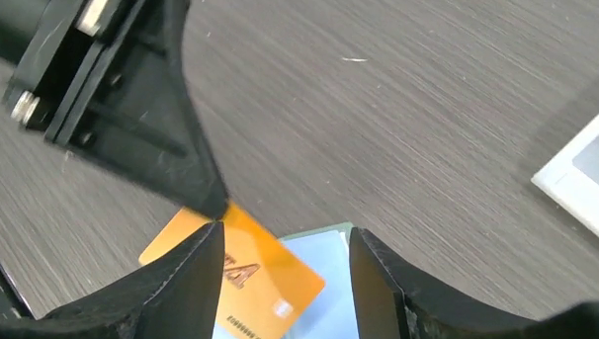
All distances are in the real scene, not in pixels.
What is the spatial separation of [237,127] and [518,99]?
0.910ft

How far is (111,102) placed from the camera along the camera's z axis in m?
0.197

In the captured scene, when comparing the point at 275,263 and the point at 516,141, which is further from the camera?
the point at 516,141

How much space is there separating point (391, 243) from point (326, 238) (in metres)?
0.055

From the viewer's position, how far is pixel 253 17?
48.1cm

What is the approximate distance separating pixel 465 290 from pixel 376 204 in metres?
0.098

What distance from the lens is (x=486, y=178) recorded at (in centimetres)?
38.3

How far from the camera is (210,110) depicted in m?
0.419

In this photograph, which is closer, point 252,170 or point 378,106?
point 252,170

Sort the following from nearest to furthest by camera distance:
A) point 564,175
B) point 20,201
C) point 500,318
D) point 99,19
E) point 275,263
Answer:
point 500,318 → point 99,19 → point 275,263 → point 564,175 → point 20,201

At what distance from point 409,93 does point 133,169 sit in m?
0.305

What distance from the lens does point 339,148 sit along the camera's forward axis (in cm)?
39.8

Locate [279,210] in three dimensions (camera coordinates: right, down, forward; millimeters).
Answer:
(-18, 35, 368)

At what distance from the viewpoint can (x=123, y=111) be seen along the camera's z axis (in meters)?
0.199

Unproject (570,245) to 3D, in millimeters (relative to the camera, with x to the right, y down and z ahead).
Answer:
(225, 63, 354)

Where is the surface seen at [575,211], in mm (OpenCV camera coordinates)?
(218, 34, 338)

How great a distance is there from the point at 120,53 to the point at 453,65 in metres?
0.356

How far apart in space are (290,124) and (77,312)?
347 millimetres

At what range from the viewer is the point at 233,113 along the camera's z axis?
1.368 ft

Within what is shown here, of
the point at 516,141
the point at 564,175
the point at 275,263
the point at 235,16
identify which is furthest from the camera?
the point at 235,16

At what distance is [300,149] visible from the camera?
1.303ft

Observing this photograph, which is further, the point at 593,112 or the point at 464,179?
the point at 593,112

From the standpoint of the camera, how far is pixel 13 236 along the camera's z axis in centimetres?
35.4
